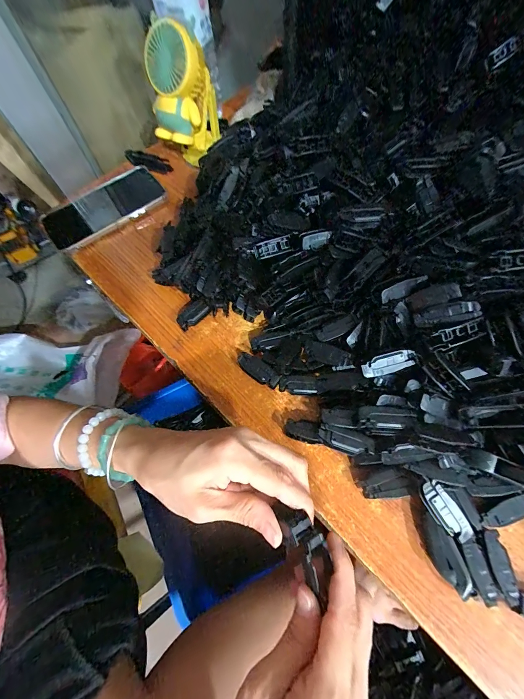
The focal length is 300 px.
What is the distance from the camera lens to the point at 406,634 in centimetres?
53.6

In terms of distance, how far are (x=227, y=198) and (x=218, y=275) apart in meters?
0.088

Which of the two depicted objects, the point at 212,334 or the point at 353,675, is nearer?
the point at 353,675

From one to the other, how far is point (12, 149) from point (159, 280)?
0.404m

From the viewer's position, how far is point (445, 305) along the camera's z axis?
0.835ft

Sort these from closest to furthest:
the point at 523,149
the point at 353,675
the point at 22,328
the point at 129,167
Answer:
the point at 353,675 → the point at 523,149 → the point at 129,167 → the point at 22,328

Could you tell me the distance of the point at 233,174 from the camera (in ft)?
1.076

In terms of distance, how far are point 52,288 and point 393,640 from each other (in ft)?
4.545

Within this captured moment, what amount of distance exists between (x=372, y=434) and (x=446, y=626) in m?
0.151

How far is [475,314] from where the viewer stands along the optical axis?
0.248 metres

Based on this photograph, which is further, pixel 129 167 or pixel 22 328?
pixel 22 328

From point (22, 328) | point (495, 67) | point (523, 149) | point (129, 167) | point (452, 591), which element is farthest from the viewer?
point (22, 328)

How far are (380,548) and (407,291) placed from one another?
224 mm

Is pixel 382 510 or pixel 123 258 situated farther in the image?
pixel 123 258

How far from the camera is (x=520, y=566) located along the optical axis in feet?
0.795

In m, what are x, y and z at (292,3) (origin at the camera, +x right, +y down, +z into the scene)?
(0.035, -0.394, 0.340)

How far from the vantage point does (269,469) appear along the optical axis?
0.187 meters

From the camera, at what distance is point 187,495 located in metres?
0.185

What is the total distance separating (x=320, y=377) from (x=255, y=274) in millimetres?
127

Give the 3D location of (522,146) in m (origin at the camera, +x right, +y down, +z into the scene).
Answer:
(0.257, -0.199, 0.294)

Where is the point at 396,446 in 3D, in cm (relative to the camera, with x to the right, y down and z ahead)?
(11.2, 8.1, 24.9)

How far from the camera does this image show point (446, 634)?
229 millimetres

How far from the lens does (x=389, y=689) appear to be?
1.651 feet
